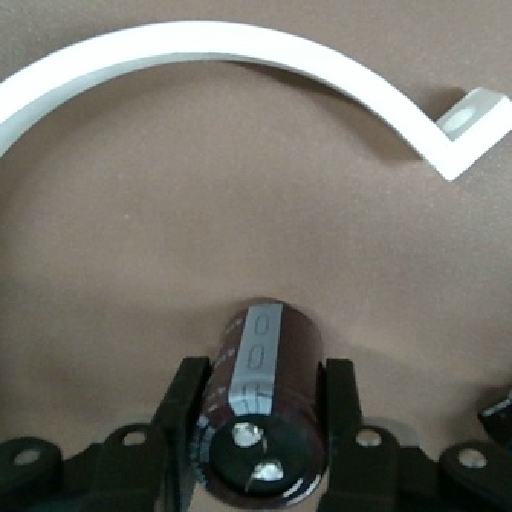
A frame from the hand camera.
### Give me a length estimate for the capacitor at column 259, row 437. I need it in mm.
50 mm

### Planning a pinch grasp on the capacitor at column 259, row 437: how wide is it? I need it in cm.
2.4 cm

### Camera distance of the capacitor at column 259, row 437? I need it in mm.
119 mm

